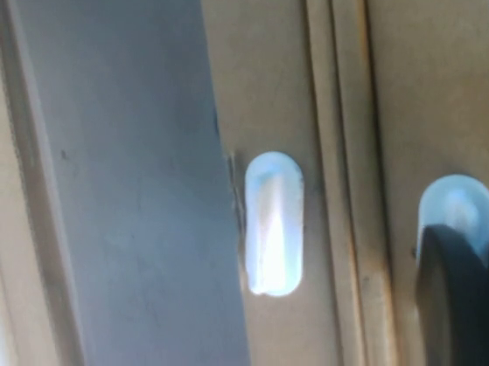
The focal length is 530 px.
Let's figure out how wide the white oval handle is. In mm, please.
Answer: about 14 millimeters
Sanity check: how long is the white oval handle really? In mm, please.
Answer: about 38 millimeters
